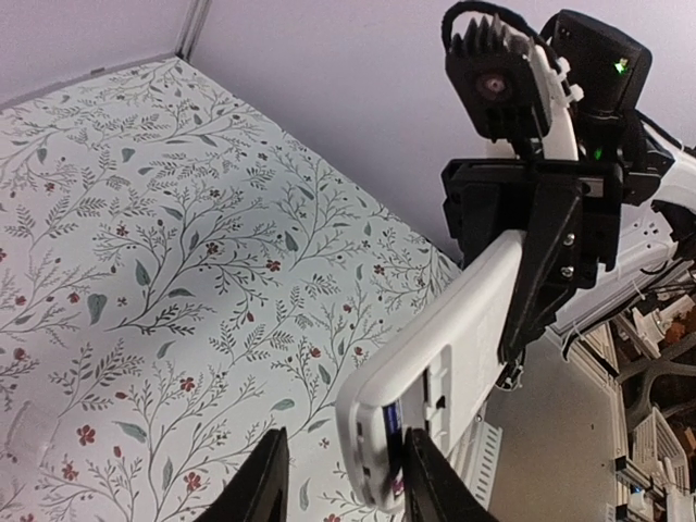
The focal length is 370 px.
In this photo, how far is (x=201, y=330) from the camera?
1.119ft

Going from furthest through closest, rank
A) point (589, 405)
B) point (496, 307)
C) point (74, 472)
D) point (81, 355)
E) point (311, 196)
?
1. point (589, 405)
2. point (311, 196)
3. point (81, 355)
4. point (74, 472)
5. point (496, 307)

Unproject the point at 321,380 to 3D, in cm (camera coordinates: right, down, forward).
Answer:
(-2.5, 13.1, 37.4)

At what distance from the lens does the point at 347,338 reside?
0.426m

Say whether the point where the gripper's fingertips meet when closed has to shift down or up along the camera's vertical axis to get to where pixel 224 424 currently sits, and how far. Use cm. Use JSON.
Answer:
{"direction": "down", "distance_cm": 9.8}

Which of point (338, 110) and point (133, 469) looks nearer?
point (133, 469)

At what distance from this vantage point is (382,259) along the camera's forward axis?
547 millimetres

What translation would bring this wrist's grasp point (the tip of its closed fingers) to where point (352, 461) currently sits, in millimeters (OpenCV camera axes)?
(2, 0, -7)

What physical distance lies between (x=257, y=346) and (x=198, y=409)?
92 millimetres

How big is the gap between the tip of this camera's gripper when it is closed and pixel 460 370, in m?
0.041

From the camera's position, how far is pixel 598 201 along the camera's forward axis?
0.156 metres

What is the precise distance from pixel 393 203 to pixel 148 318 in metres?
0.494

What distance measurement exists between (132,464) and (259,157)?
0.453 metres

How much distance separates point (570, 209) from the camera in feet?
0.469

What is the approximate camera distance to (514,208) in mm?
171

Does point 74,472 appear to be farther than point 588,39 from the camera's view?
Yes

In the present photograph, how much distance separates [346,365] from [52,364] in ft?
0.984

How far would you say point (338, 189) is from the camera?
0.601 metres

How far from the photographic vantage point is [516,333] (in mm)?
132

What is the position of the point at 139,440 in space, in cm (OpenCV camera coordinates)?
(-16.9, 15.3, 24.7)

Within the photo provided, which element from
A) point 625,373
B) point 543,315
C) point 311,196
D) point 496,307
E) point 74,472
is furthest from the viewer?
point 625,373

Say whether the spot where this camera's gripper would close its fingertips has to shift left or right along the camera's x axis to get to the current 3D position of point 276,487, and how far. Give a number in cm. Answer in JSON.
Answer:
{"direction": "left", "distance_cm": 1.7}

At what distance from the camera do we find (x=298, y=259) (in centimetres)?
46.4

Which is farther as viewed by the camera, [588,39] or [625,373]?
[625,373]

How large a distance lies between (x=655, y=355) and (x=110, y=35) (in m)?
1.735

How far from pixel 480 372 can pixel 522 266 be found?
49mm

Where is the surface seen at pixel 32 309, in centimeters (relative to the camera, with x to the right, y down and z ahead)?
(-28.7, 5.0, 25.4)
